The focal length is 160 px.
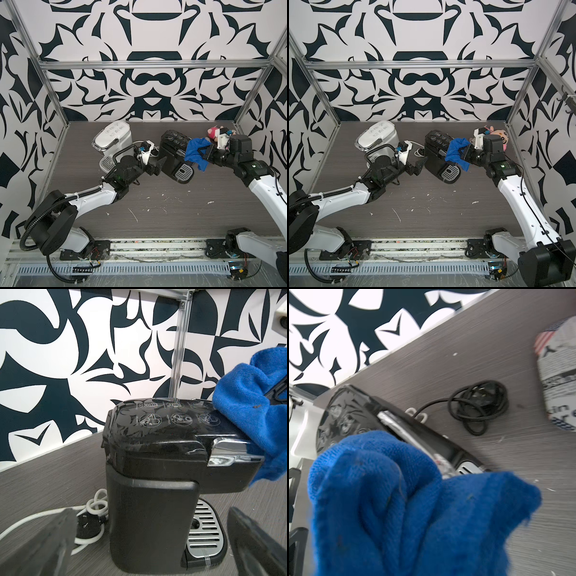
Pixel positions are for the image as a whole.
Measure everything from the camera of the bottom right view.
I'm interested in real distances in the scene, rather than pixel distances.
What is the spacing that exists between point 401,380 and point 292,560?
459 mm

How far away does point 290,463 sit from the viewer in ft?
1.031

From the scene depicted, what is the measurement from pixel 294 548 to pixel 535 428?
0.330 m

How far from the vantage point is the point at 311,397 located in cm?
72.3

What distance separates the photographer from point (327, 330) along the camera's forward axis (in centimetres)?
44.2

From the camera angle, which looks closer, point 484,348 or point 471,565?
point 471,565

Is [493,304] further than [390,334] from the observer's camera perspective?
No

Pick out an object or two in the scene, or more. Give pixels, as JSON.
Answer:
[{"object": "cloth", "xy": [404, 508]}, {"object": "black cord", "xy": [479, 405]}]

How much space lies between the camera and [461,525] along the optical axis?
0.228 ft

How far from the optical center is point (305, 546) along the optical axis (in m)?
0.061

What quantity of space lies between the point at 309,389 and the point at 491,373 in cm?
80.3

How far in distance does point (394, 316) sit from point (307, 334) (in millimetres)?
290

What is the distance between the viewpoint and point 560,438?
28.9cm

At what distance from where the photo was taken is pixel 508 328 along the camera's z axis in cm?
36.8

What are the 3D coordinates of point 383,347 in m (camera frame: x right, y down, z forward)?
(-0.167, -0.272, 0.531)

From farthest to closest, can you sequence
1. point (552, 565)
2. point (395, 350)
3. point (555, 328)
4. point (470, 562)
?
point (395, 350) > point (555, 328) > point (552, 565) > point (470, 562)

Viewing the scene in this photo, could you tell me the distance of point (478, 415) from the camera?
1.098 feet

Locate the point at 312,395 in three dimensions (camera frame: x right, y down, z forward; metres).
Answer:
(-0.629, -0.187, 0.728)
